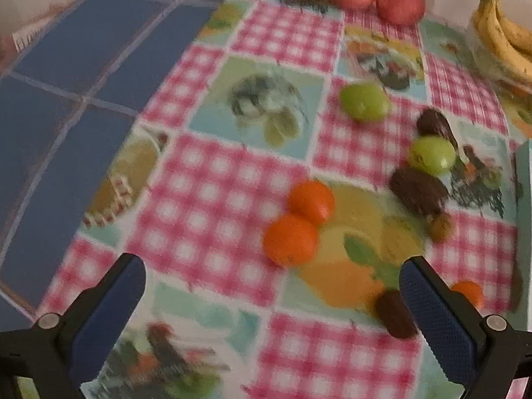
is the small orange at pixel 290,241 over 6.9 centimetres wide no
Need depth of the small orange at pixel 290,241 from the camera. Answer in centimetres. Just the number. 19.9
